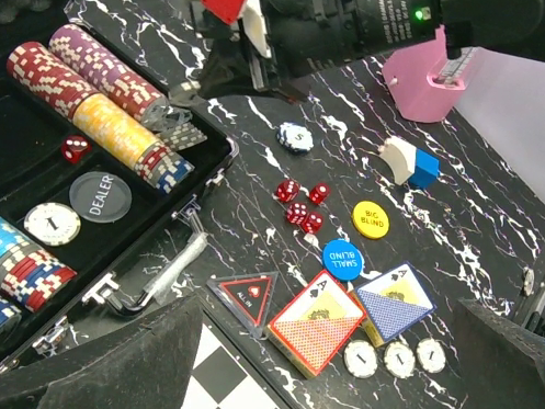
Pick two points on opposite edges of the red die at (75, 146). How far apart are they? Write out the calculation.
Actual size: about 2.5 cm
Edge pixels: (65, 158), (84, 137)
Size in the image = sqrt((84 - 65)^2 + (158 - 137)^2) = 28 px
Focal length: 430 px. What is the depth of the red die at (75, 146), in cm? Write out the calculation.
Distance = focal length * actual size / size in the image = 430 * 2.5 / 28 = 38.4 cm
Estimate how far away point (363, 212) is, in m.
0.53
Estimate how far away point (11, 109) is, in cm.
38.1
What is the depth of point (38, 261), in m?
0.30
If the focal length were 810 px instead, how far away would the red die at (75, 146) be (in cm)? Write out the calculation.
Distance = focal length * actual size / size in the image = 810 * 2.5 / 28 = 72.3 cm
